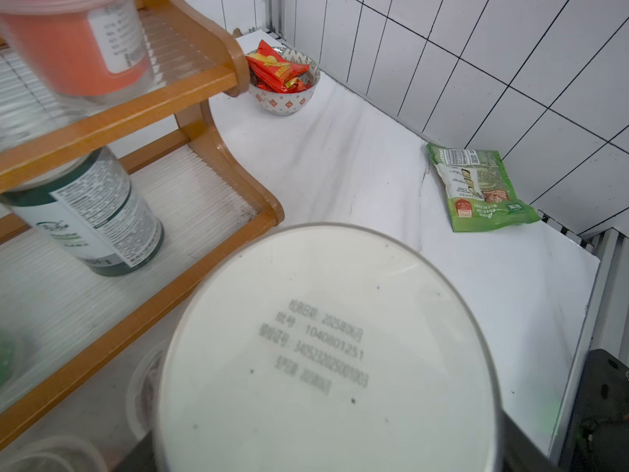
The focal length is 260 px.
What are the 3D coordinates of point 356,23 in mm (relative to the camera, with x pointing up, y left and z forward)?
(334, -70, 444)

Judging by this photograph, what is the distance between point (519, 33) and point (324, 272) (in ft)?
1.416

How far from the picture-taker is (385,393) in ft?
0.242

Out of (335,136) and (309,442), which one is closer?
(309,442)

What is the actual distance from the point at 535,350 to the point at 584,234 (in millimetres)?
259

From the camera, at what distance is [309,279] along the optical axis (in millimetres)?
93

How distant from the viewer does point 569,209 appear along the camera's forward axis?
1.373ft

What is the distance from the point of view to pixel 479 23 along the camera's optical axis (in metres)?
0.355

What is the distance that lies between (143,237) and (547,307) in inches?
17.26

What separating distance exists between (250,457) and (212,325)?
3.5 centimetres

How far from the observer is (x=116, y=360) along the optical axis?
224 mm

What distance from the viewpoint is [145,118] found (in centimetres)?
16.0

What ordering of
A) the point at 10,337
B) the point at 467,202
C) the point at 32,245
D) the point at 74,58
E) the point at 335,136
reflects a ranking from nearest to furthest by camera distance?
1. the point at 74,58
2. the point at 10,337
3. the point at 32,245
4. the point at 467,202
5. the point at 335,136

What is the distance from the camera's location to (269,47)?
0.393m

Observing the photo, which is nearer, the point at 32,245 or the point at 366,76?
the point at 32,245

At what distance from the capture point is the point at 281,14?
20.26 inches

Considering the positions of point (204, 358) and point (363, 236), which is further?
point (363, 236)

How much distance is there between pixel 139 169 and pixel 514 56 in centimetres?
49.9

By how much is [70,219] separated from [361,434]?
0.219m

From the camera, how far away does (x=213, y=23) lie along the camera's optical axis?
0.192m

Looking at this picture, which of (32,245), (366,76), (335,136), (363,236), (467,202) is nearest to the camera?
(363,236)

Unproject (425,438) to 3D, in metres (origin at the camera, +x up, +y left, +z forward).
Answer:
(-0.048, -0.028, 0.067)

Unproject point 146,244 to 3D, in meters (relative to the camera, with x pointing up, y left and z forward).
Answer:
(-0.008, 0.159, 0.247)
